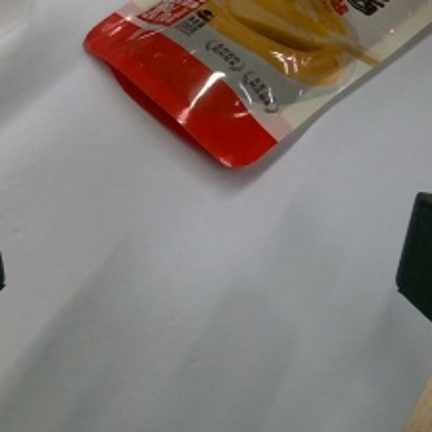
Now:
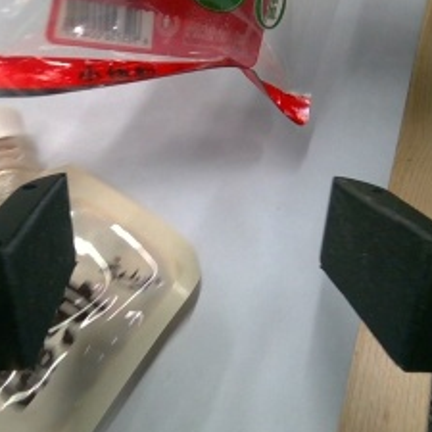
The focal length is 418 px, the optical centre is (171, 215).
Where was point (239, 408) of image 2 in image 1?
out of view
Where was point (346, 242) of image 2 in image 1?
on the gripper
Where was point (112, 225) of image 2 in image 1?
out of view
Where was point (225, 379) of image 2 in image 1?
out of view
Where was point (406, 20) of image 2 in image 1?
out of view
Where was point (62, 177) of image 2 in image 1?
out of view
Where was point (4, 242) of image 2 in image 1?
on the gripper
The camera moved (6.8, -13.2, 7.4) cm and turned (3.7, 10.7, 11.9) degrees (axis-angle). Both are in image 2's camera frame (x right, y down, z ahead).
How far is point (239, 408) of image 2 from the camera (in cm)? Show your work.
In image 1: out of view, so can't triangulate
Depth by eye ≈ 12.1 cm
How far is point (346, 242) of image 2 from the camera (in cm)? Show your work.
In image 1: it moves with the camera, so can't triangulate
Depth by eye ≈ 9.4 cm
